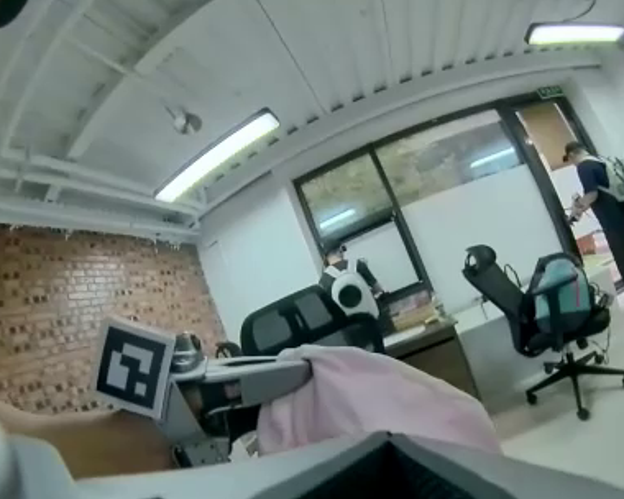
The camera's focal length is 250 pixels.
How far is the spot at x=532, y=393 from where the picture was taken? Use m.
The depth is 0.94 m.
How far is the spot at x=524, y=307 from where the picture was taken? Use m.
The depth is 1.07 m.
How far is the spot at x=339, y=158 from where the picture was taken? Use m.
The depth is 2.84 m.
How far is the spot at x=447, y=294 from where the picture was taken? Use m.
The depth is 2.18 m.
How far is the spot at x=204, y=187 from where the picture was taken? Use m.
The depth is 3.01 m.
